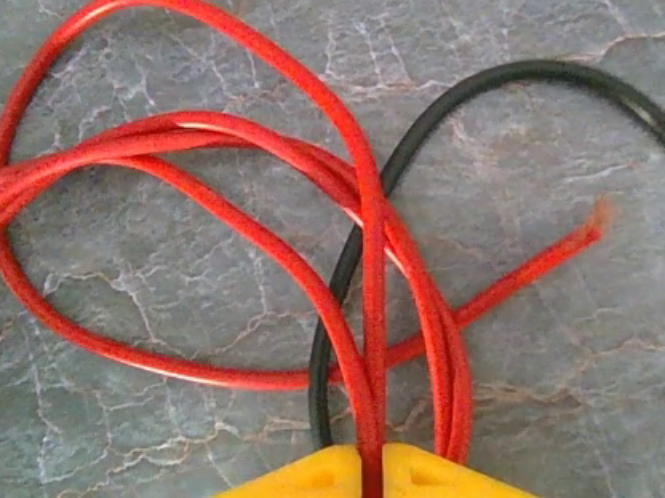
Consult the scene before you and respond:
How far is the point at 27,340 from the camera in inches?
4.94

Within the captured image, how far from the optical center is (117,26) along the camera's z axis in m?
0.124

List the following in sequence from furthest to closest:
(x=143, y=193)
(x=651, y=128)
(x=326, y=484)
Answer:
(x=143, y=193) → (x=651, y=128) → (x=326, y=484)

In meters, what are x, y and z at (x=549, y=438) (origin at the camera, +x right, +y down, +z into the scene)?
(0.036, 0.032, 0.102)

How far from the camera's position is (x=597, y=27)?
103 millimetres

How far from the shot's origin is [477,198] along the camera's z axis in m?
0.106

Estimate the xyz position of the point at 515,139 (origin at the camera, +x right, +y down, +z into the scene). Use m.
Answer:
(0.032, -0.019, 0.105)

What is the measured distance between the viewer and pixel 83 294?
4.85 inches

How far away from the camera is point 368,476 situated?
0.082 meters

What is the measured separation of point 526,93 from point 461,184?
19 millimetres

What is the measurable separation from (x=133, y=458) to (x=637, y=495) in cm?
8.9

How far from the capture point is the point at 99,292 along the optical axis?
12.2cm

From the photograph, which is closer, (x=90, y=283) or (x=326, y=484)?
(x=326, y=484)

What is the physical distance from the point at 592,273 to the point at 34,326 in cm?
10.5

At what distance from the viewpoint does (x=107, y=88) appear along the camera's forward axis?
0.124 m

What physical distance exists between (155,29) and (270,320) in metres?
0.060

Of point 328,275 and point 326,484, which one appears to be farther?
point 328,275

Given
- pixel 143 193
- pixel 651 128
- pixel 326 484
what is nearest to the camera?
pixel 326 484

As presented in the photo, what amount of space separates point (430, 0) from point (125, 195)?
0.222ft

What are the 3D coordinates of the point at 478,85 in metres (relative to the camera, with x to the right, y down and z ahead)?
(0.025, -0.028, 0.106)

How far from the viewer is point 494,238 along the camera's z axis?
0.106 meters
